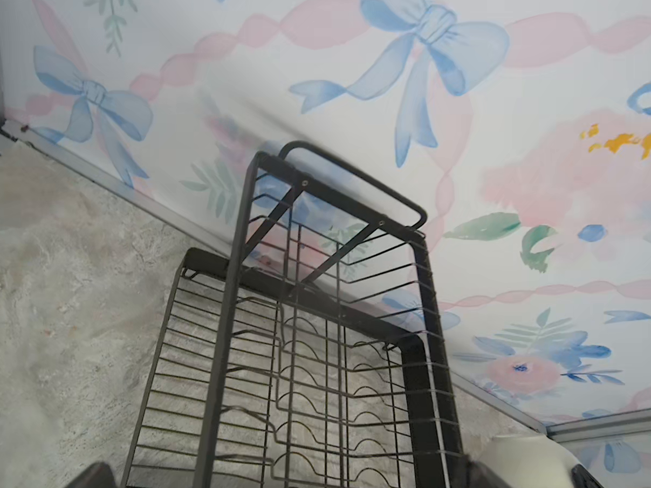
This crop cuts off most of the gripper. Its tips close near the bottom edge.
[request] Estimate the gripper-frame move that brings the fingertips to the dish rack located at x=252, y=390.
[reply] Left 5.0 cm; down 26.3 cm; forward 30.3 cm.
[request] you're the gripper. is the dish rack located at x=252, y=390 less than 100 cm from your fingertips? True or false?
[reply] True.
